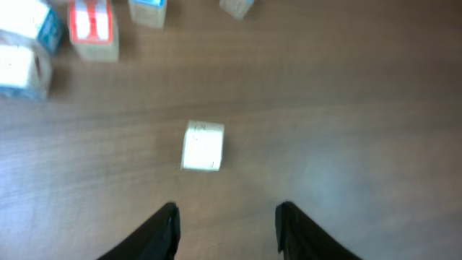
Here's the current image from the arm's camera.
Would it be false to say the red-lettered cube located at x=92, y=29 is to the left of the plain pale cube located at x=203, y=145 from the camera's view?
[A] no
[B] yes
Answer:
A
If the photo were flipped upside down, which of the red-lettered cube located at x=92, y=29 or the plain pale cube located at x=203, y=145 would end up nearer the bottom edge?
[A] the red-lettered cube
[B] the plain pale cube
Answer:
A
